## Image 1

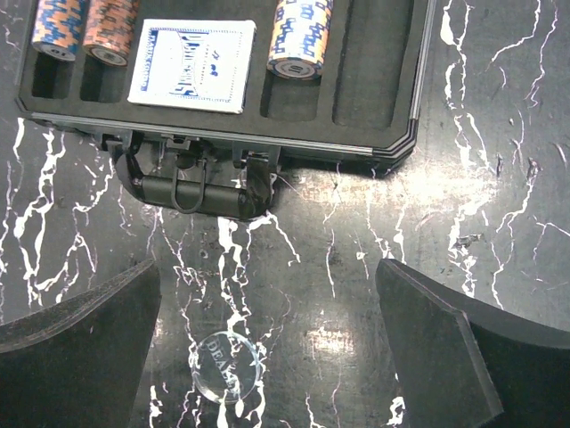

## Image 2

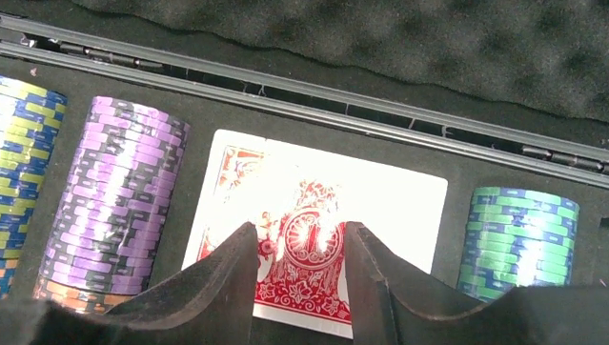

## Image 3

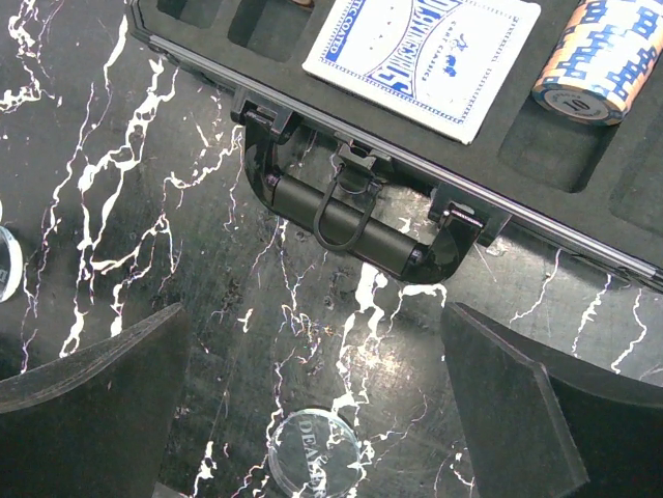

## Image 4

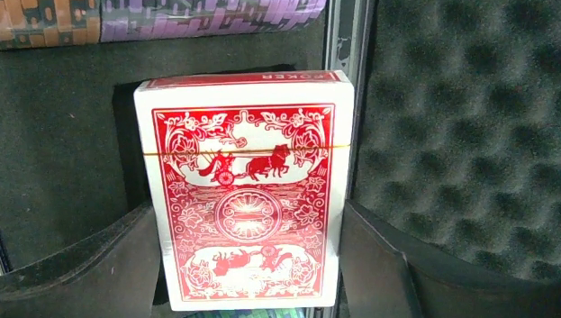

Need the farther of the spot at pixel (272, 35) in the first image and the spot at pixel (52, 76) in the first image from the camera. The spot at pixel (52, 76) in the first image.
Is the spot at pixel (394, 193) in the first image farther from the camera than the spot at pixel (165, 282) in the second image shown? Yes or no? Yes.
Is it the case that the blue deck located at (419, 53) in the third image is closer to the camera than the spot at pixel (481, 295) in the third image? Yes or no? Yes.
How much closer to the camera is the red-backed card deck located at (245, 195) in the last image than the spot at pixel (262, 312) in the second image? 2.2 cm.
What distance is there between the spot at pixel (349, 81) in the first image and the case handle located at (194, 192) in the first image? 14.7 cm.
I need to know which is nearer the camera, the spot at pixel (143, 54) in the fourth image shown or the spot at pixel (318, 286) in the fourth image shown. The spot at pixel (143, 54) in the fourth image shown.
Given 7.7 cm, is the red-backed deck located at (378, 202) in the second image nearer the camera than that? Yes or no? No.
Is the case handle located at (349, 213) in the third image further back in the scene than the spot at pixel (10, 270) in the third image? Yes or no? No.
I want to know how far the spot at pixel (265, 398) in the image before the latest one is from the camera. 29.0 cm.
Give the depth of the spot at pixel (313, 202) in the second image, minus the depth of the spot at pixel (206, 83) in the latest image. 4.1 cm.
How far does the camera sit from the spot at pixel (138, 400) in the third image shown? 10.5 cm.
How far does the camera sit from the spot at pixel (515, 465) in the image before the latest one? 9.5 cm.
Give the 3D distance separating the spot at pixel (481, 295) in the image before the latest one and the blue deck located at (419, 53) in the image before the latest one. 13.6 cm.
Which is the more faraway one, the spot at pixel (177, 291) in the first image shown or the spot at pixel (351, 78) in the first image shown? The spot at pixel (177, 291) in the first image shown.
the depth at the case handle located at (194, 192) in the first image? 31.2 cm.
